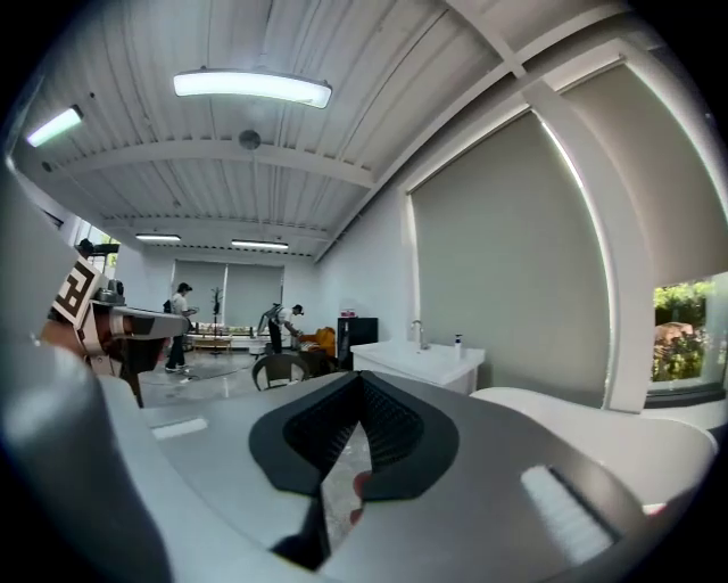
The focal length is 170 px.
the point at (465, 267) depth from viewpoint (feet) = 4.3
the point at (447, 288) depth (from camera) (feet) = 4.8
less depth (the point at (338, 252) vs the point at (385, 235)) = point at (385, 235)
the point at (465, 267)–the point at (447, 288) distance (feet) = 0.8
sensor-to-point at (222, 356) distance (feet) = 10.8
dist the point at (385, 235) to the point at (338, 252) (feet) = 5.8
lens-to-point at (240, 175) distance (feet) = 5.9
